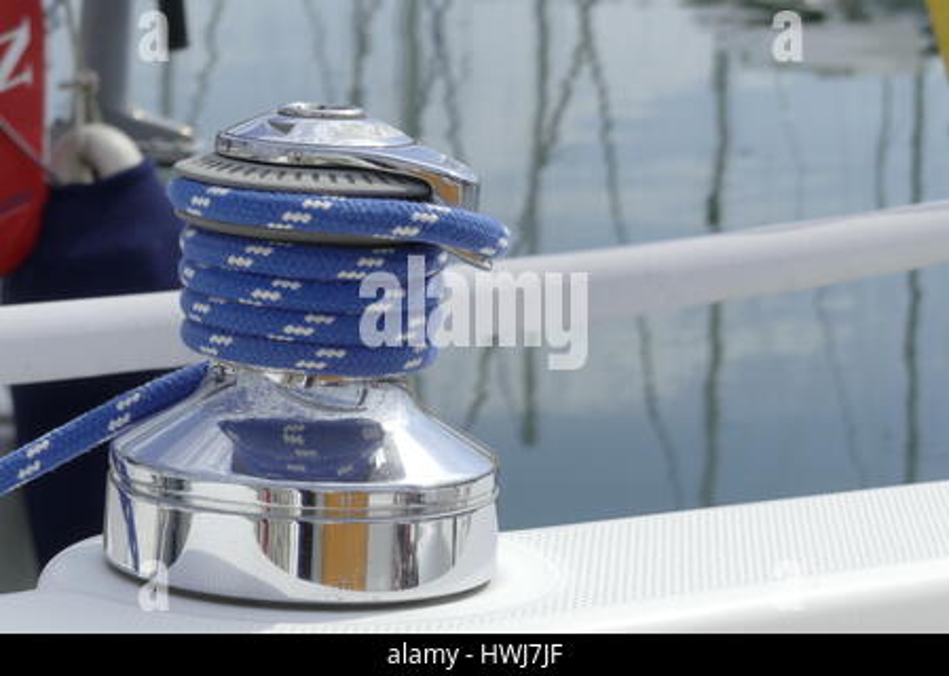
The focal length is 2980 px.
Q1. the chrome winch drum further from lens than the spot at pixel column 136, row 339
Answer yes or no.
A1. No

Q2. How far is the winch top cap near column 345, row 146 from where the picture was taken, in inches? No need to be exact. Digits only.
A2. 41

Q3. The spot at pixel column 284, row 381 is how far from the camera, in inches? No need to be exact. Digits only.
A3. 42

